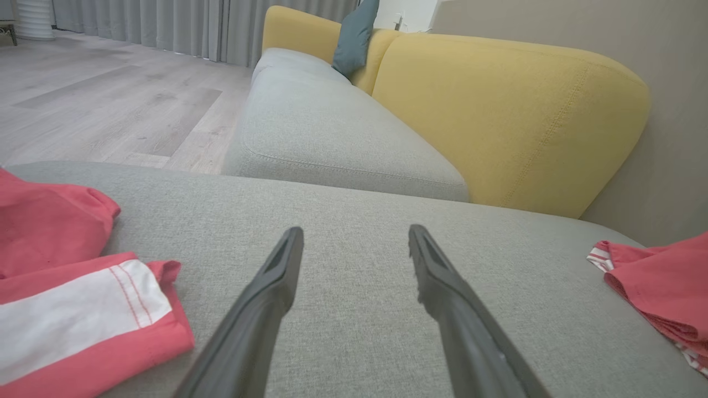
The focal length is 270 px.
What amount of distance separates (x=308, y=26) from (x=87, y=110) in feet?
5.939

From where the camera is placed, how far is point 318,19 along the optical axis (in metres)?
2.371

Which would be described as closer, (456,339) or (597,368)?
(456,339)

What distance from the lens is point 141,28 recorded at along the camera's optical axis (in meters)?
2.692

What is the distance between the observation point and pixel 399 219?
326 millimetres

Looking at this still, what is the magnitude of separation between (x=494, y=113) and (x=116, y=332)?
0.774m

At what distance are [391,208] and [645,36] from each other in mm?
861

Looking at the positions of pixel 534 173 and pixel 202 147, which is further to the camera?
pixel 202 147

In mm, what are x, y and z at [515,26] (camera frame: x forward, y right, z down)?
(1022, 630, -724)

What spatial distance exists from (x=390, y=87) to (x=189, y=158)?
0.930m

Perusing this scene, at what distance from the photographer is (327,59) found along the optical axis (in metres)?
2.424

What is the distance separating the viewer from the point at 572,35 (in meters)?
0.810

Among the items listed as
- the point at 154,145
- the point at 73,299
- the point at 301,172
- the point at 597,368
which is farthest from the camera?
the point at 154,145

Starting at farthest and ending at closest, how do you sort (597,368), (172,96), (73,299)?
1. (172,96)
2. (597,368)
3. (73,299)

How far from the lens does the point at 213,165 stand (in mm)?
1063

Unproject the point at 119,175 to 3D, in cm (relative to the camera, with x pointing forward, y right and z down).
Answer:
(28.3, -25.4, -3.9)

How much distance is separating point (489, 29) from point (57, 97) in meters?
2.049

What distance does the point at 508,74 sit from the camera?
64.6cm

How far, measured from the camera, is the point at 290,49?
94.80 inches

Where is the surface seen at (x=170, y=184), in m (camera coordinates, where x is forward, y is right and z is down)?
(0.289, -0.200, -0.029)

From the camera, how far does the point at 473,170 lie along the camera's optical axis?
714 mm

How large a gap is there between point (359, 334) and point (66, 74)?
2371mm

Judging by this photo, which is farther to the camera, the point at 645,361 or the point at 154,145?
the point at 154,145
